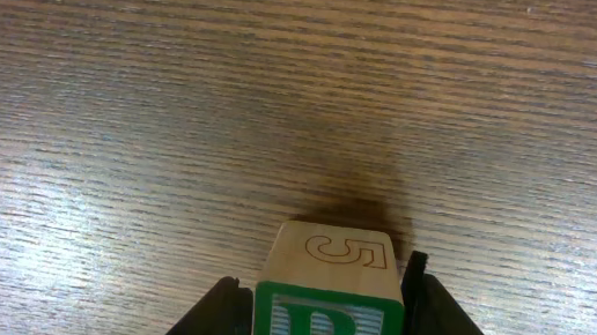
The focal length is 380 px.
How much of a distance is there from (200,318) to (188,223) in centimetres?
4.6

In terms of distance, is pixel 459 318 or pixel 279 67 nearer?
pixel 459 318

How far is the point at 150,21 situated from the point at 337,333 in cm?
8.6

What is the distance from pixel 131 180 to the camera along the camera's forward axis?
0.359 ft

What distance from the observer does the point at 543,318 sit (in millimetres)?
104

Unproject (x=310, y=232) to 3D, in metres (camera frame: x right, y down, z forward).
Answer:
(0.003, 0.017, 0.098)

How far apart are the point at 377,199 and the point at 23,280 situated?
120 mm

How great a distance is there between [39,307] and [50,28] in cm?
9.3

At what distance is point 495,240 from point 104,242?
114 millimetres

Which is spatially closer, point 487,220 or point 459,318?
point 459,318

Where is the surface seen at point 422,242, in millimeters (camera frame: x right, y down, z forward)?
(34, 20, 102)

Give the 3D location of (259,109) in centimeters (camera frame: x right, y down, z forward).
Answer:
(-1.0, -1.5, 9.8)

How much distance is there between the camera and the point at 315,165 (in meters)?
0.100

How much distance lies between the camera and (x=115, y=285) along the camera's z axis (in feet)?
0.398

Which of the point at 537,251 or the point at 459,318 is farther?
the point at 537,251

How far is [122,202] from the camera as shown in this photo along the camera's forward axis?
0.112 m

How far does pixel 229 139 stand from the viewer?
4.00 inches

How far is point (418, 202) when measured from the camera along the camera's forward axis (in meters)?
0.099

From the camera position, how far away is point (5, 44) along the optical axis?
10.3 cm

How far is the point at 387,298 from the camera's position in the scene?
2.92 inches

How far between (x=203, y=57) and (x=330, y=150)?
41 mm
